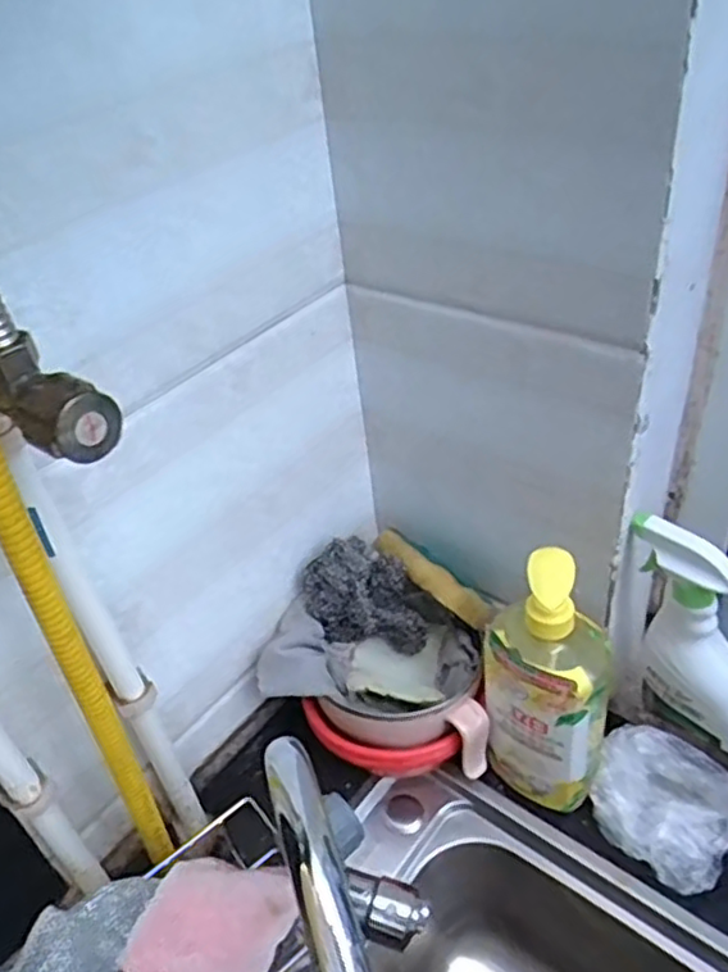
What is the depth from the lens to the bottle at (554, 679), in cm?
62.1
